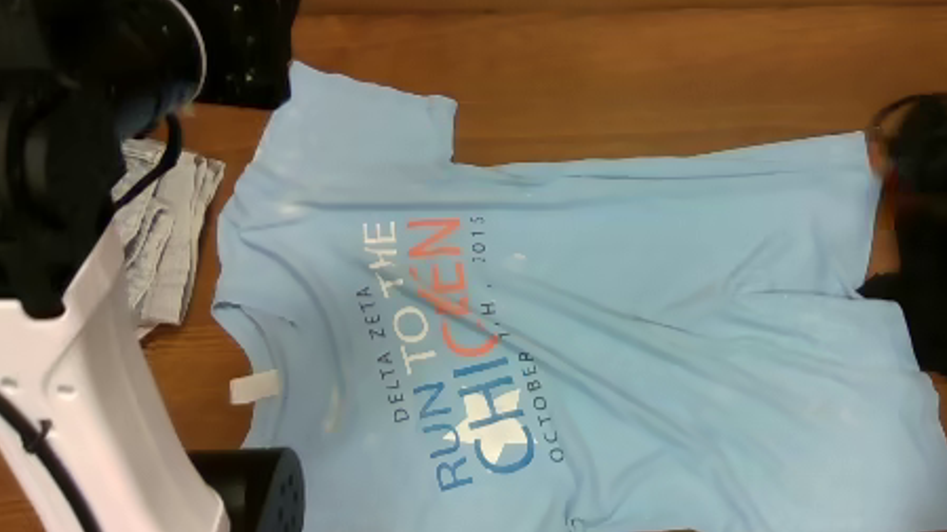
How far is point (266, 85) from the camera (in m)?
0.45
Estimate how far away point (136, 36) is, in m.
0.39
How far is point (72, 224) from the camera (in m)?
0.33
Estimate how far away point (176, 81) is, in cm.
40.9
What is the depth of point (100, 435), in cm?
36.7
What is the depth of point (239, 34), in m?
0.44
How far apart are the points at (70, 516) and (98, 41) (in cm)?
18.9
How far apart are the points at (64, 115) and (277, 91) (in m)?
0.14
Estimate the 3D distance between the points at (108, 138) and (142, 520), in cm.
15.8
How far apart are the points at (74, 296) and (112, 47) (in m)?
0.11
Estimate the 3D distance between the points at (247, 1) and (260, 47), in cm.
2.1
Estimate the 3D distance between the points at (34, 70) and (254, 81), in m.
0.12
